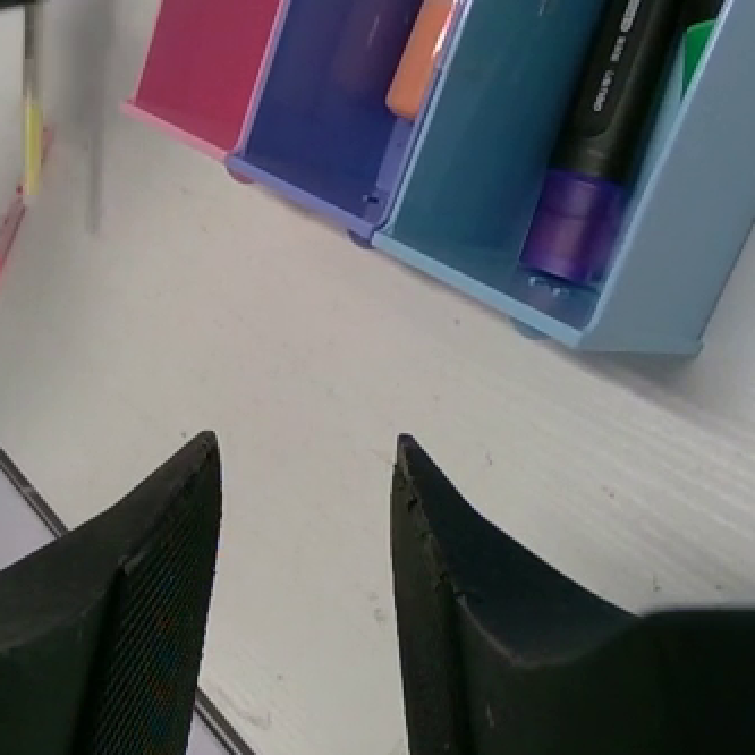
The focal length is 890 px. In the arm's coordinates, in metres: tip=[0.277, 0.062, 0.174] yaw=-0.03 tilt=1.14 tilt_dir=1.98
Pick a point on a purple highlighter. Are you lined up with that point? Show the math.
Purple highlighter: at (597, 153)
Spot straight below the gripper: (682, 441)
Gap right in the picture ≈ -0.019 m
Gap up in the picture ≈ 0.089 m
Picture right, in the arm's axes = (cos(yaw), sin(yaw)) = (cos(-0.03), sin(-0.03)) = (1.000, -0.030)
Picture up, in the arm's axes = (-sin(yaw), cos(yaw)) = (0.030, 1.000)
Move = gap right × picture right + gap up × picture up = -0.019 × (1.000, -0.030) + 0.089 × (0.030, 1.000) = (-0.016, 0.090) m
New position = tip + move = (0.277, 0.062) + (-0.016, 0.090) = (0.261, 0.152) m
Distance to move = √((-0.016)² + 0.090²) = 0.091 m
Lined up (within 0.02 m)? 0.091 ≥ 0.02, so no
